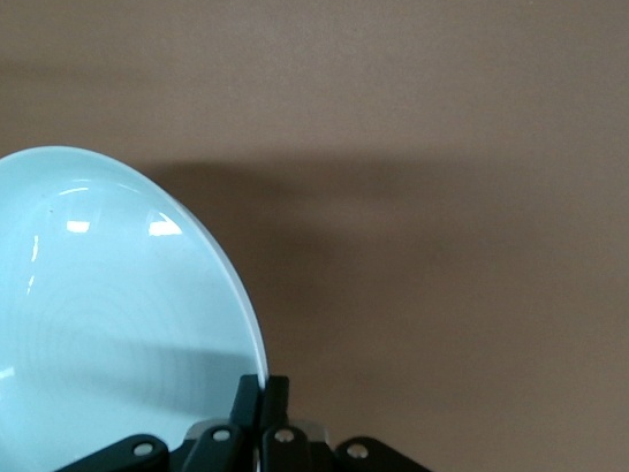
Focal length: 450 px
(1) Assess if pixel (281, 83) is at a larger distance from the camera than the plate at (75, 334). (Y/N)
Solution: Y
